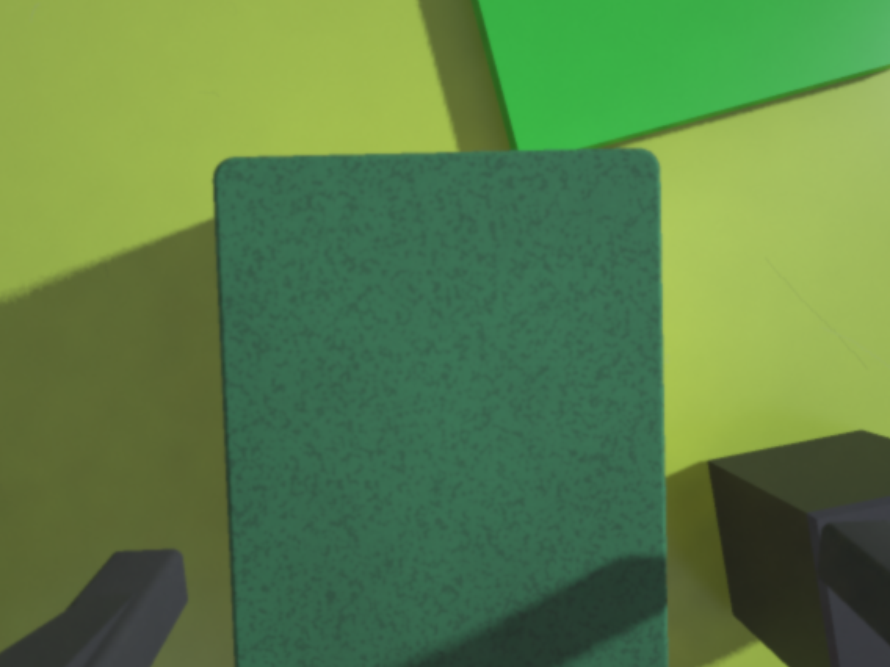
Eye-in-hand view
Give the vertical distance between the gripper's pointing direction and the sponge at (x=444, y=421) in the hand-mounted camera view. Answer in a sentence.

In the wrist camera image, the vertical offset of the sponge at (x=444, y=421) from the gripper's pointing line is 17 mm up.

Which way to the block at (x=782, y=551) from the tool tip, left or right? Answer in a sentence.

To line up with the block at (x=782, y=551), the gripper must shift right.

What's the move from fingertips to point (x=387, y=72), per gripper axis? Answer in a sentence.

Using the gripper's own axes, the move from the fingertips to point (x=387, y=72) is 19 mm to the left, 80 mm up and 64 mm forward.

For the next grasp on point (x=651, y=71), shift left or shift right? Answer in a sentence.

Relative to the end effector, point (x=651, y=71) falls on the right.

Report fingertip-to-point (x=461, y=215) range. Answer in a sentence.

The distance from the fingertips to point (x=461, y=215) is 54 mm.

